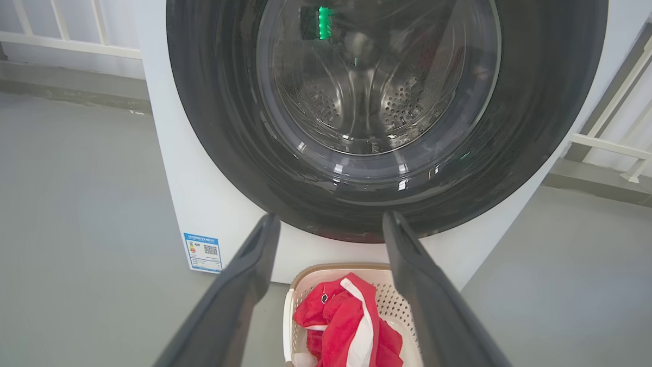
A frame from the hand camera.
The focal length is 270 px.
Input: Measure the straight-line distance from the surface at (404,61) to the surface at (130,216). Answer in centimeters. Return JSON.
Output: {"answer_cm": 79.8}
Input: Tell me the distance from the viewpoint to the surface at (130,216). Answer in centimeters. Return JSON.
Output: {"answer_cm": 73.8}
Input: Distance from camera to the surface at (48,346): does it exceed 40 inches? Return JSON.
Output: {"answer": false}
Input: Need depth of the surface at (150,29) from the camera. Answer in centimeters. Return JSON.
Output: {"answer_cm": 34.0}
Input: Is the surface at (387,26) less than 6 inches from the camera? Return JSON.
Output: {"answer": false}
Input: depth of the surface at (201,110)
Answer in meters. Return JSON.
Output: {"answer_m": 0.356}
